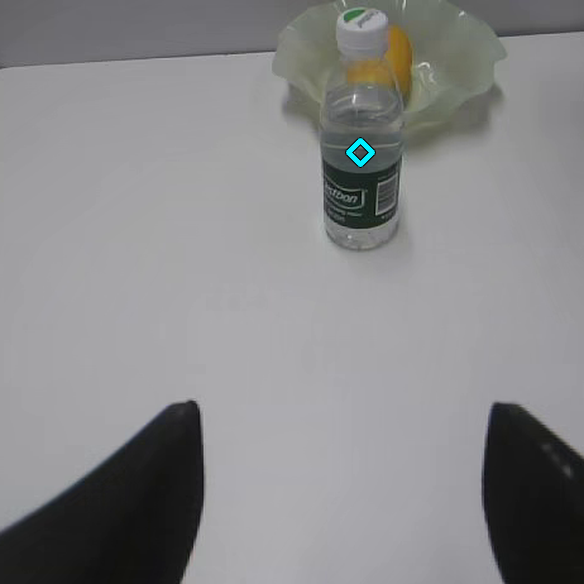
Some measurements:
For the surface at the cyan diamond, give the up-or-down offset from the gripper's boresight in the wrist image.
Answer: To line the gripper up with the surface at the cyan diamond in its own frame, it must move 6 mm up.
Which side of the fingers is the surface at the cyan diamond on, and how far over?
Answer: Taken left-right from the claw, the surface at the cyan diamond is located 18 mm to the right.
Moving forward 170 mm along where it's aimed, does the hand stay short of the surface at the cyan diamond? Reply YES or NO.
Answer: YES
